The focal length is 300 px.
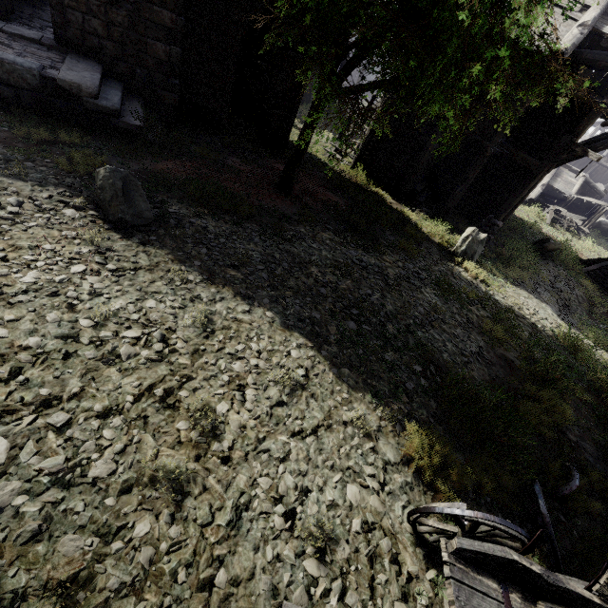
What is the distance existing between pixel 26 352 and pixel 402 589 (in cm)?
492

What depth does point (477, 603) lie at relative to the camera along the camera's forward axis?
105 inches

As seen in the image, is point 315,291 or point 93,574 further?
point 315,291

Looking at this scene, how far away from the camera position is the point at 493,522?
3.00 metres

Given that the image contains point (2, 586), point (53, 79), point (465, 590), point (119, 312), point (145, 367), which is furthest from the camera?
point (53, 79)

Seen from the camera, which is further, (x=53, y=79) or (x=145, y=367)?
(x=53, y=79)

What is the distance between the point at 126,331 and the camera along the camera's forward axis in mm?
4168

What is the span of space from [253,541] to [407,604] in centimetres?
177

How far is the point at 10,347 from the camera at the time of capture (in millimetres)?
3459

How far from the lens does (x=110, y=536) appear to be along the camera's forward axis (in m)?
2.65

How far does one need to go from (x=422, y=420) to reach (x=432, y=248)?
28.1 feet

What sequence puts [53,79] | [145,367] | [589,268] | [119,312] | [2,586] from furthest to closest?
[589,268]
[53,79]
[119,312]
[145,367]
[2,586]

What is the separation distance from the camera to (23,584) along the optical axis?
2.27 meters

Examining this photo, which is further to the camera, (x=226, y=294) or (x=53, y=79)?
(x=53, y=79)

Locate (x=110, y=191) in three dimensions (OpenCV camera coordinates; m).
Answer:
(-3.46, -2.02, 5.44)

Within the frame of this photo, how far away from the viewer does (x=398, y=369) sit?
5961mm

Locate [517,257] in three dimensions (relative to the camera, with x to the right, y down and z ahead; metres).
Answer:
(11.08, -2.39, 15.80)

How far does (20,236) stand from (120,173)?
192 centimetres

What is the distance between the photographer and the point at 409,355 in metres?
6.44

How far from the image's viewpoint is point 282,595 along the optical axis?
2.82 meters

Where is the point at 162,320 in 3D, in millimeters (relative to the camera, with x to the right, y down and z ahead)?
(-2114, 249, 4555)

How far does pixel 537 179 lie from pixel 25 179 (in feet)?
53.0

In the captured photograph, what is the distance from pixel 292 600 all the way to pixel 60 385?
3232 mm
